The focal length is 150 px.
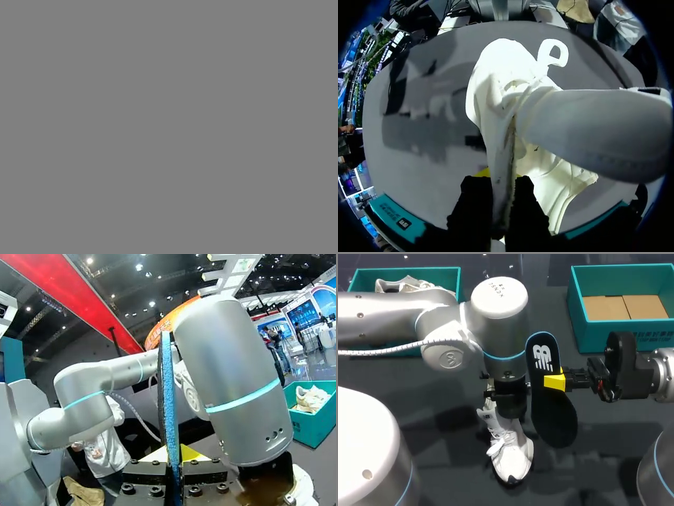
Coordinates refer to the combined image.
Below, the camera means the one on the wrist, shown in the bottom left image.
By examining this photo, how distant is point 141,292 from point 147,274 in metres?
0.852

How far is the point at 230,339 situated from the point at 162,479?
0.417ft

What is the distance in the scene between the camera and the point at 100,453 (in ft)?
3.343

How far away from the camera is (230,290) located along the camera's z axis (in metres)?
5.572

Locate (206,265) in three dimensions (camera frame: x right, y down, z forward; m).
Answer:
(1.420, -4.506, 4.617)

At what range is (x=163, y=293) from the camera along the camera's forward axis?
217.39 inches

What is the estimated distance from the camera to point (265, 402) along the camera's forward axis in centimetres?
12.5

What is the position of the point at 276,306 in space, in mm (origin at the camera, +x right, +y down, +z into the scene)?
(5454, -3932, 5709)

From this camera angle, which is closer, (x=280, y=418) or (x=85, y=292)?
(x=280, y=418)

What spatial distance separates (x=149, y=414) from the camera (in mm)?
2571

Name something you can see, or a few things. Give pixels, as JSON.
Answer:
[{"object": "insole", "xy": [169, 405]}]

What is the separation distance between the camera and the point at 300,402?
1.817 ft

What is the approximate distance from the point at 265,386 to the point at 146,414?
2.550m

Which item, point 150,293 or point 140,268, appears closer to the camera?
point 140,268

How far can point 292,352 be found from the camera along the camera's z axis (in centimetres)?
451.6

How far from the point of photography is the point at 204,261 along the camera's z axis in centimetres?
440.1

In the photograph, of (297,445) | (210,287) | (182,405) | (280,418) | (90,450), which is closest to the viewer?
(280,418)

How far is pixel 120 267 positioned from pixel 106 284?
2.753 ft
